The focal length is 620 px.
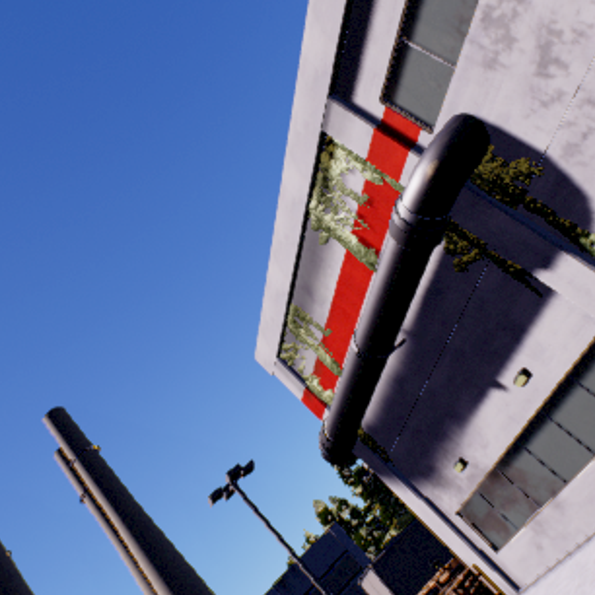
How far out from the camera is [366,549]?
75.3m

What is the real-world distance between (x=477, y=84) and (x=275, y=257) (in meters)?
9.22

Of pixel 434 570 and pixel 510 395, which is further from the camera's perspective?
pixel 434 570

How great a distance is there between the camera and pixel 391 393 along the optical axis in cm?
1889

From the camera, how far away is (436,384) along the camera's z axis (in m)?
17.1

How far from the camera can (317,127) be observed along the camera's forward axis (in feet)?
49.0

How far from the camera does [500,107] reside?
1146 cm

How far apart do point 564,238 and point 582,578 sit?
254 inches

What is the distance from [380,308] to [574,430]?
504 cm

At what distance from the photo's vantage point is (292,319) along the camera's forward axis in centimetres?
2087

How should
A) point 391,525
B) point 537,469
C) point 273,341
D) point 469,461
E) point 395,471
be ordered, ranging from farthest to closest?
point 391,525 → point 273,341 → point 395,471 → point 469,461 → point 537,469

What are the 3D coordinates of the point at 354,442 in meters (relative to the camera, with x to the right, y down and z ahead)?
(1.84, 4.43, 20.49)

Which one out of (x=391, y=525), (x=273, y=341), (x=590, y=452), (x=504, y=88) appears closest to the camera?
(x=504, y=88)

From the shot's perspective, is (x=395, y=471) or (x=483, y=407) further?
(x=395, y=471)

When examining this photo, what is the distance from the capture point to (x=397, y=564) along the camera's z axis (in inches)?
1244

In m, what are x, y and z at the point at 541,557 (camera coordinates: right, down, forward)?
(6.48, 6.72, 17.65)

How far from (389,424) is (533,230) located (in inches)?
369

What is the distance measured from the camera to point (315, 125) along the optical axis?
49.0ft

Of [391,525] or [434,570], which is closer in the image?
[434,570]

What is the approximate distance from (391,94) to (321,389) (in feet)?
37.1

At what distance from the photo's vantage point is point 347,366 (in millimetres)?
17631

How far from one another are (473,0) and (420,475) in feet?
46.2

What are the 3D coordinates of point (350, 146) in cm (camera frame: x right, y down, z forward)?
(130, -365, 1451)
